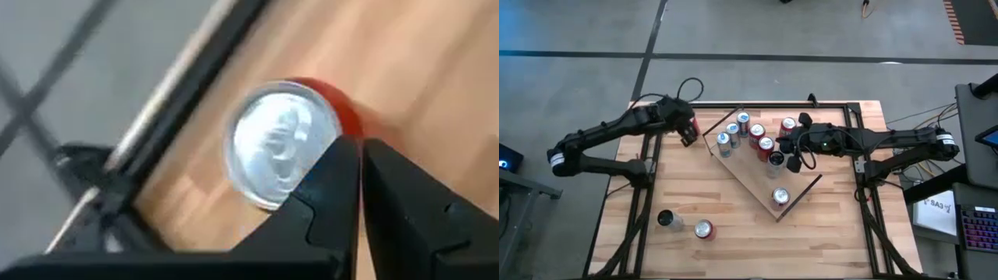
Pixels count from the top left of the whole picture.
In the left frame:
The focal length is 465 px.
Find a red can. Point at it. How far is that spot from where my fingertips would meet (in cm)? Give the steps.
Where the fingertips would meet: at (360, 156), depth ≈ 11.0 cm
Red can: at (278, 143), depth ≈ 19.6 cm
Forward = object depth - fingertip depth = 19.6 - 11.0 = 8.6 cm
Right of the fingertips ≈ -2.7 cm
Down from the fingertips ≈ 1.0 cm
Straight-line distance = √(forward² + right² + down²) = √(8.6² + (-2.7)² + 1.0²) = 9.1 cm
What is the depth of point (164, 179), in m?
0.359
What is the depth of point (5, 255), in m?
1.575
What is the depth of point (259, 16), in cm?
35.6
